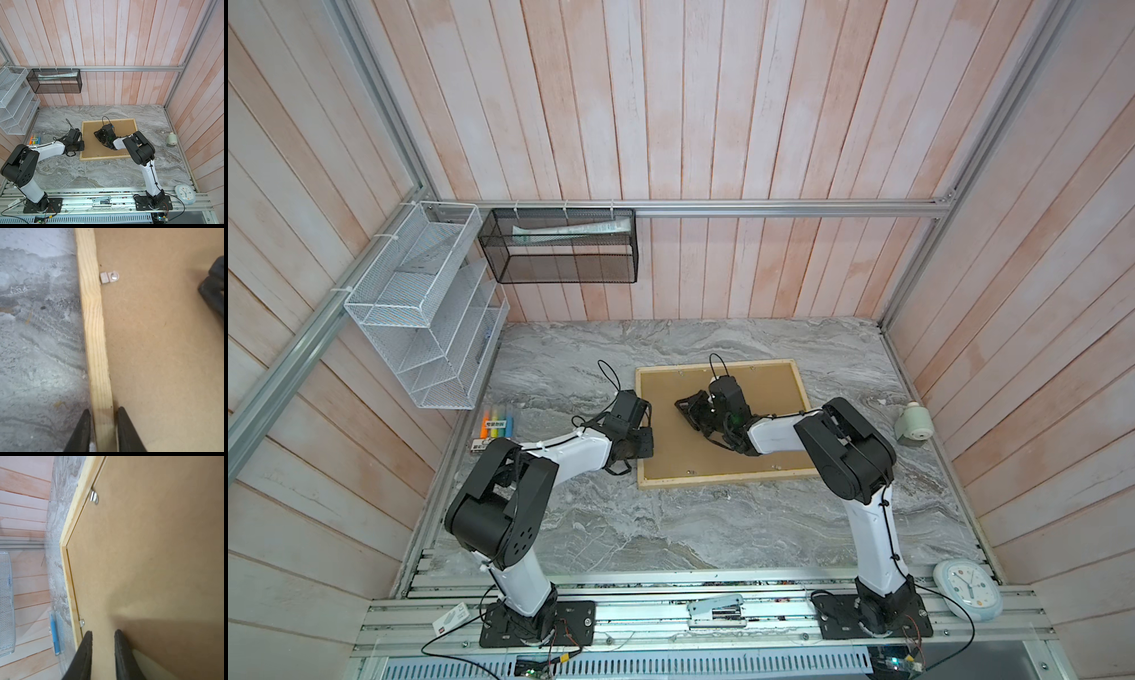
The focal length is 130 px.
Which way must you shift to be aligned with the board at pixel (160, 344): left or right?
A. right
B. left
A.
From the TCP, which is closer: the strip at pixel (93, 325) or the metal clip at pixel (109, 277)?
A. the metal clip
B. the strip
B.
fingertips to the board at pixel (160, 344), forward component along the approach axis only?
A. 1.2 in
B. 2.2 in
C. 0.6 in
A.
